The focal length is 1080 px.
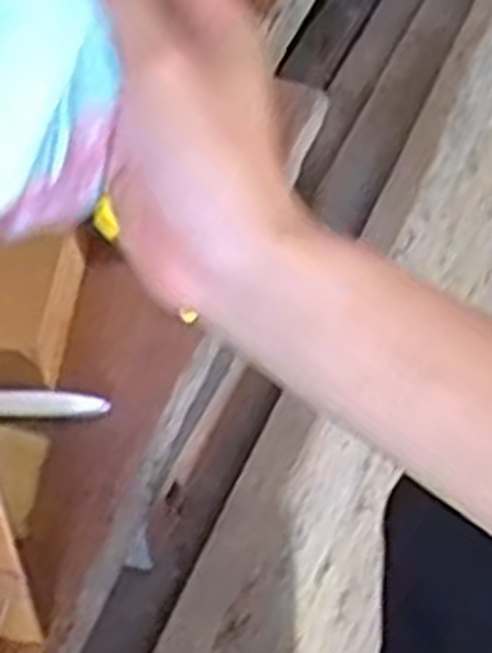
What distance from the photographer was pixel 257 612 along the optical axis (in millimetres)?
596

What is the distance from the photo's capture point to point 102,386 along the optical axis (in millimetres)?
592

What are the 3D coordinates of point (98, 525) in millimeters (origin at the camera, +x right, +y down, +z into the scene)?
(-75, 102, 548)

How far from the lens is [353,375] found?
1.283 feet

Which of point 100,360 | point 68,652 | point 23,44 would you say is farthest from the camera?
point 100,360

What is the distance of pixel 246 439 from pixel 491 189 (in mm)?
459

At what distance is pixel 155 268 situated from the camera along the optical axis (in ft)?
1.301

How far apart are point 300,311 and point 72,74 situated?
11.2 cm

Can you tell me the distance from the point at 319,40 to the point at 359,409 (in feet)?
2.314

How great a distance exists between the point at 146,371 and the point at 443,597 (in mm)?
206

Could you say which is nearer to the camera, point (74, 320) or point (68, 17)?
point (68, 17)

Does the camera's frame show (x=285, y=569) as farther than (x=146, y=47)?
Yes

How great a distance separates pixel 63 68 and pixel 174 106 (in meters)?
0.040

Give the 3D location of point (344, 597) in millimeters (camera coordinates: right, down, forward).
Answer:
(72, 198, 775)

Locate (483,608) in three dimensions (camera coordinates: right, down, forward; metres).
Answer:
(0.107, 0.127, 0.473)

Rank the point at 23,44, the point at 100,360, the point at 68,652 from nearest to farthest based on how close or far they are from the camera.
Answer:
1. the point at 23,44
2. the point at 68,652
3. the point at 100,360

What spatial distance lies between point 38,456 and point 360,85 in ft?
1.997

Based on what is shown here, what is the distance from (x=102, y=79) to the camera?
15.17 inches

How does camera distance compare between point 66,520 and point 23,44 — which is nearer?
point 23,44

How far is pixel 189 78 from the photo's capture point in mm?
376

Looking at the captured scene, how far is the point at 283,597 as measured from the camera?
0.629 meters

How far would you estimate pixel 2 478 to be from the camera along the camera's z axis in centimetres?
54.4

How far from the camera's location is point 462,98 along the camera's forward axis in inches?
35.07
